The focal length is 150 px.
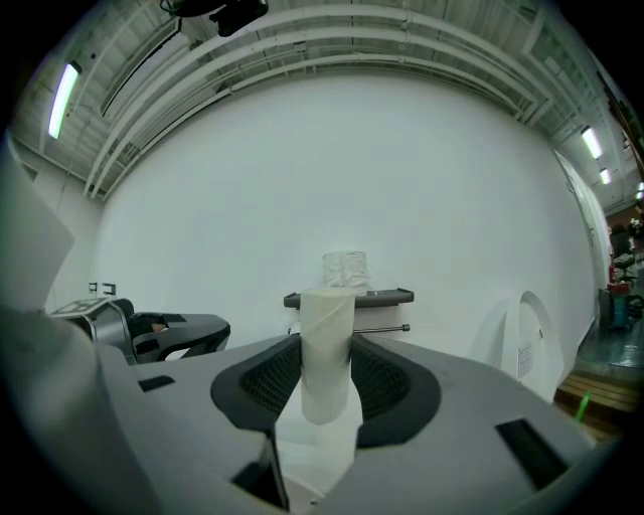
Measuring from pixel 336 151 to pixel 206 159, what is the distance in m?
0.722

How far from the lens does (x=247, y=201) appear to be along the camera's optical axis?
0.504 m

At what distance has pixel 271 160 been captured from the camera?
54.1 cm

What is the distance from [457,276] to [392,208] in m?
0.298

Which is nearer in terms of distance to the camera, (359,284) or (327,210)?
(359,284)

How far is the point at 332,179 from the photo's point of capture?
0.482 m

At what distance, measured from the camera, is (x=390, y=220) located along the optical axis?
435mm

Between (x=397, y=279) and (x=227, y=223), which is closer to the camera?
(x=397, y=279)

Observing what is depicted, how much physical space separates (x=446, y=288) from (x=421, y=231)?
0.623 feet

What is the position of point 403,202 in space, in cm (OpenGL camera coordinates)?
(25.8, 17.7, -44.3)

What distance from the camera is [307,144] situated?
54.0cm

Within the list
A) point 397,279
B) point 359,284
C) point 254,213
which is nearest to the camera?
point 359,284

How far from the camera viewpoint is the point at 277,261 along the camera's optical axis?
1.462ft

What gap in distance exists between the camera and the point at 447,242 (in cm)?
40.5

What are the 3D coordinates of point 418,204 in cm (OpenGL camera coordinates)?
(31.2, 17.3, -43.8)

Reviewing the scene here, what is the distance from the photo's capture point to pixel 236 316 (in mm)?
429

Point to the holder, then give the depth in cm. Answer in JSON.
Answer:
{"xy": [387, 297], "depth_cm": 30.1}

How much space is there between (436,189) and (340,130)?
46.3 cm
